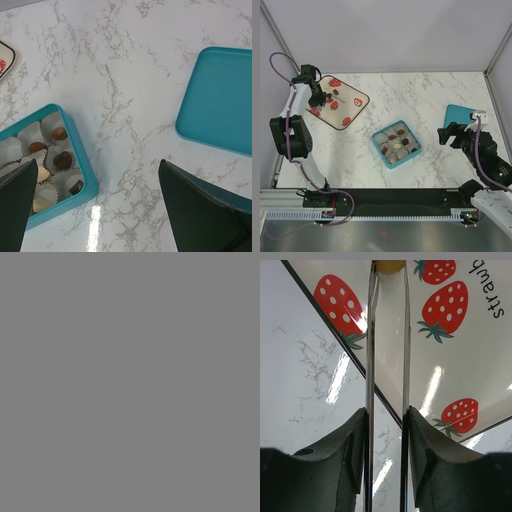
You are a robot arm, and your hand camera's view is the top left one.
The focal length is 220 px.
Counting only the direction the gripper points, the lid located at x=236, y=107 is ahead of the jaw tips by one hundred eighty-five millimetres.
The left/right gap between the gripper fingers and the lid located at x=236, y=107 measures two hundred twenty-seven millimetres right.
